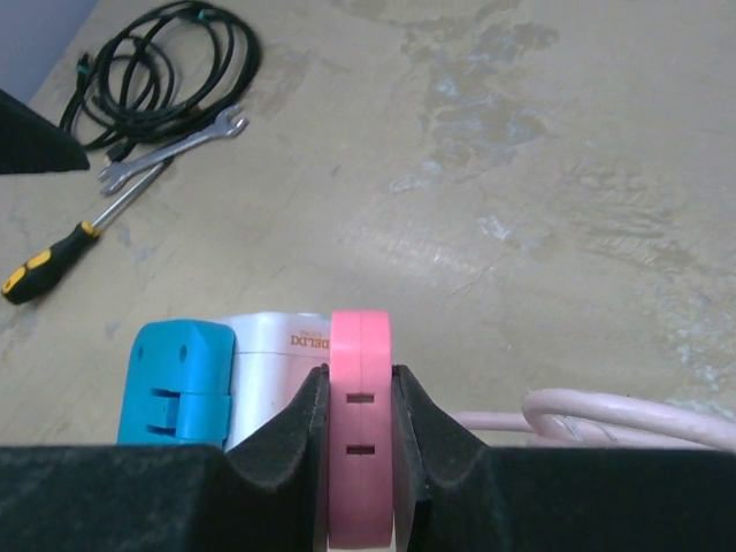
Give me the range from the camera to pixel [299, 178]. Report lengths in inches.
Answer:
In this image, the depth of pixel [299, 178] is roughly 16.1 in.
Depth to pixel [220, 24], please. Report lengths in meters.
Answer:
Pixel [220, 24] is at a depth of 0.531 m.
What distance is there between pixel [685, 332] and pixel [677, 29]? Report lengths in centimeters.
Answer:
The distance separating pixel [685, 332] and pixel [677, 29] is roughly 21.4 cm.
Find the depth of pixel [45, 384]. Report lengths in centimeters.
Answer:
Pixel [45, 384] appears at a camera distance of 42.9 cm.
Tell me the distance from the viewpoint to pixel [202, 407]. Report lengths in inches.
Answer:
Seen from the camera, pixel [202, 407] lies at a depth of 6.3 in.
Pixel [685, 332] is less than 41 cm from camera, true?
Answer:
yes
